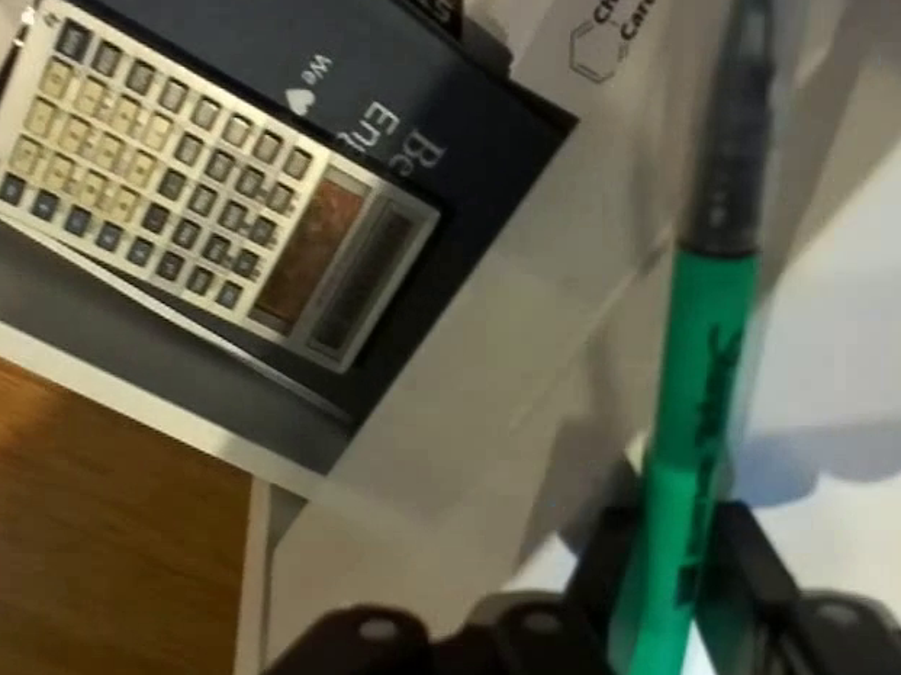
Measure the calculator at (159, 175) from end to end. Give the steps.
Physical span: about 13.6 cm
Edge pixels: (2, 90), (390, 300)
Apparent span = sqrt((390 - 2)^2 + (300 - 90)^2) = 441 px
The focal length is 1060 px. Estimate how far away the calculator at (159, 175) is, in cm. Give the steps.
Distance from the camera = focal length * physical span / apparent span = 1060 * 13.6 / 441 = 32.7 cm
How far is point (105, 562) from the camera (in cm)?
108.9
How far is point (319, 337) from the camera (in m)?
0.38
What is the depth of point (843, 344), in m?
0.16
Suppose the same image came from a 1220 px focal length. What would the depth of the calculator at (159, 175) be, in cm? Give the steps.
Distance from the camera = focal length * physical span / apparent span = 1220 * 13.6 / 441 = 37.6 cm
